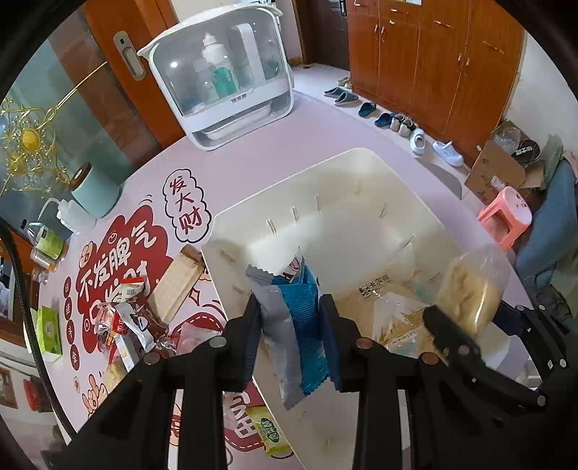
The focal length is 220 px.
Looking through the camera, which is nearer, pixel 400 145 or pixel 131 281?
pixel 131 281

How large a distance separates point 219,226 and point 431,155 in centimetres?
163.2

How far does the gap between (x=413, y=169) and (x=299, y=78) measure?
98.84 inches

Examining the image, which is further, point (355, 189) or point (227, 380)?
point (355, 189)

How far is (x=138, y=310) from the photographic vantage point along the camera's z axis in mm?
266

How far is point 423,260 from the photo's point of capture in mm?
253

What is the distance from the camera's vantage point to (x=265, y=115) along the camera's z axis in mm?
441

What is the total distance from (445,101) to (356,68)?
89.4cm

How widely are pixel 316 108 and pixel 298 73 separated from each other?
8.094 ft

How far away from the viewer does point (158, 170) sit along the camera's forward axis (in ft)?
1.535

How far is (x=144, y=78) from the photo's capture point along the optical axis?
341 millimetres

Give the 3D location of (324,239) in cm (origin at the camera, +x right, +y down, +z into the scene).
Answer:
(5.3, -0.7, 30.9)

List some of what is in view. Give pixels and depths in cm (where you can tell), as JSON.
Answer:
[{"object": "white bin", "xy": [361, 188], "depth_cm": 31.6}, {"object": "tabletop", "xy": [253, 152], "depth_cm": 42.3}, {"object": "cupboards", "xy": [434, 54]}]

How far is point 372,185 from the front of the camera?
29.2 cm

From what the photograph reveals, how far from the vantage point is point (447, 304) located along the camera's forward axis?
4.56 inches

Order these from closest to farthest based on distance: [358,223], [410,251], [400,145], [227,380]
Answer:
[227,380]
[410,251]
[358,223]
[400,145]

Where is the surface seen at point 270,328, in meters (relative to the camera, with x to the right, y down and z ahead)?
(-0.009, 0.045, 0.114)

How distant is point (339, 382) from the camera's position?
0.212ft
